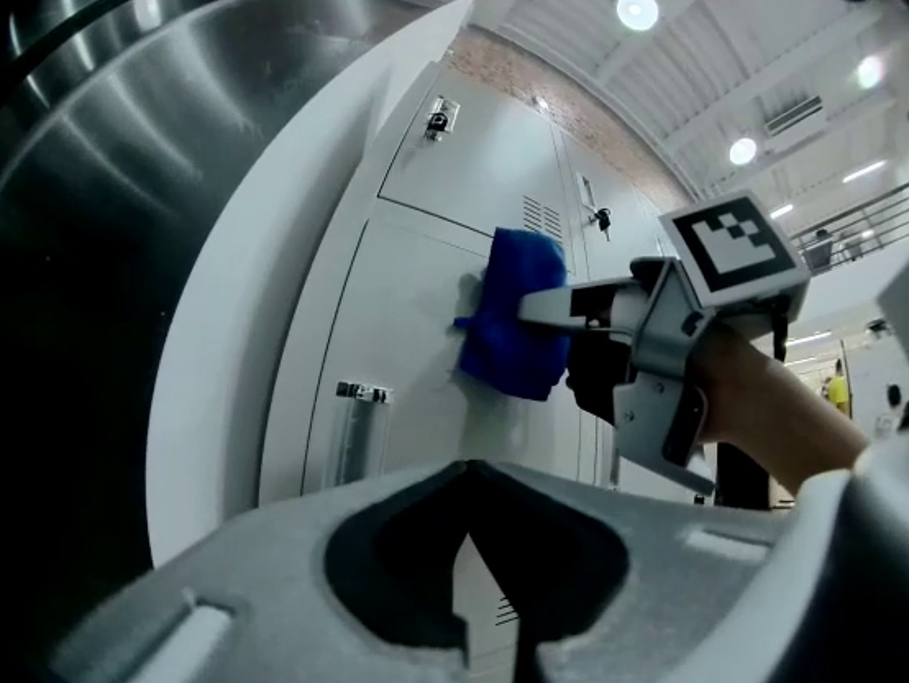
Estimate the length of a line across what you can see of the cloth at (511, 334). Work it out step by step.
Physical size ≈ 13.8 cm
Edge pixels: (511, 230), (511, 394)
Size in the image = 394 − 230 = 164 px
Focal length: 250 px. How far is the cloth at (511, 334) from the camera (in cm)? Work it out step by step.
Depth = focal length × physical size ÷ size in the image = 250 × 13.8 ÷ 164 = 21.0 cm
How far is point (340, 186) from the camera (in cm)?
20.1
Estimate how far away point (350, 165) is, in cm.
21.0
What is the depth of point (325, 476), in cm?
14.7
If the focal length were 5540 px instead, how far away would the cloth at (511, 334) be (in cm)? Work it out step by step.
Depth = focal length × physical size ÷ size in the image = 5540 × 13.8 ÷ 164 = 466.2 cm
